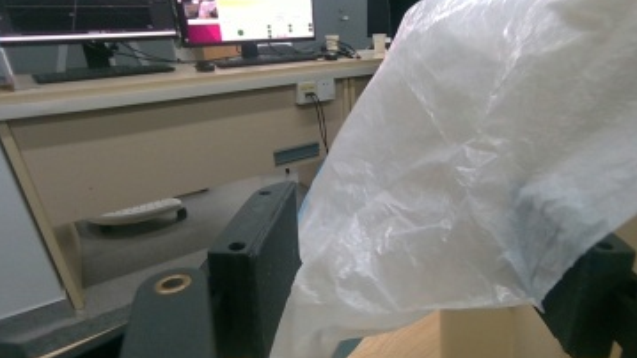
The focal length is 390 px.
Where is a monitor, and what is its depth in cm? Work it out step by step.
Pixel: (238, 9)
Opposite edges: (178, 15), (313, 15)
Size in pixels = 313 - 178 = 135 px
Actual size ≈ 57.7 cm
Distance = focal length × actual size / size in pixels = 390 × 57.7 / 135 = 166.7 cm
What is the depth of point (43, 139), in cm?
111.3
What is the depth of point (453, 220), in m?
0.10
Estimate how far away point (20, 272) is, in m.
1.16
